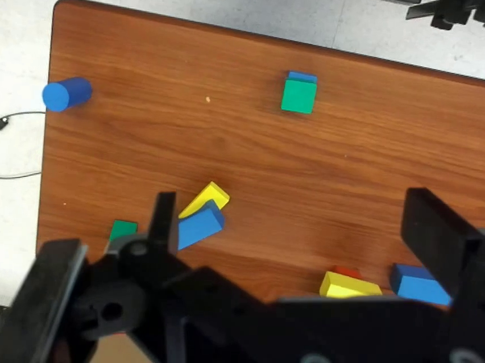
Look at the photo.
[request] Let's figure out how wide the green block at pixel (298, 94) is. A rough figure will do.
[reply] 30 mm.
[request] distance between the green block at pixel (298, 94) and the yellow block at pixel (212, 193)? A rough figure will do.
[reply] 160 mm.
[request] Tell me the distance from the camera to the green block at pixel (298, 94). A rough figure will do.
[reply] 399 mm.
